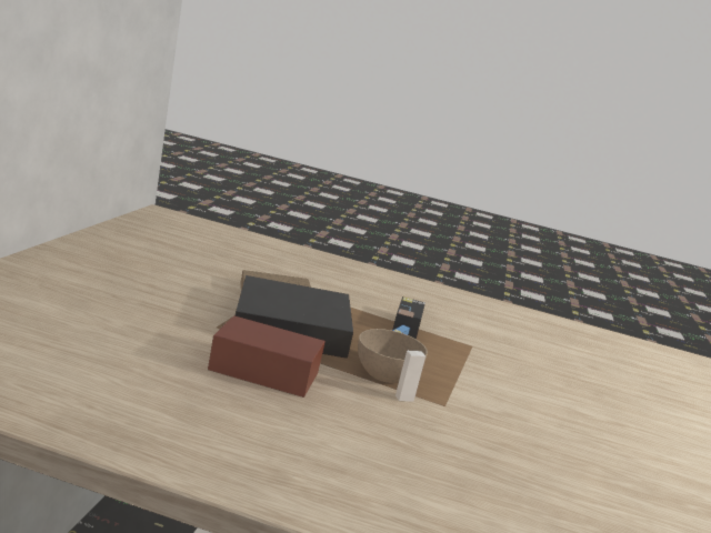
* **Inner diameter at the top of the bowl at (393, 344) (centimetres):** 8.3
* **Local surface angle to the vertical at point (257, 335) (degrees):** 90
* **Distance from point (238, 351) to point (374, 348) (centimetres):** 20.0
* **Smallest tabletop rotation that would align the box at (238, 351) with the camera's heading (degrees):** 83
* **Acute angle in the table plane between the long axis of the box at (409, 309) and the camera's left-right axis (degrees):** 80
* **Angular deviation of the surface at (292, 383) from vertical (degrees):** 0
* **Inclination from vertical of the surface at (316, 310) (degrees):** 90
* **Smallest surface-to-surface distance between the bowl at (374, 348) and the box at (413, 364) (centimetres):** 1.2
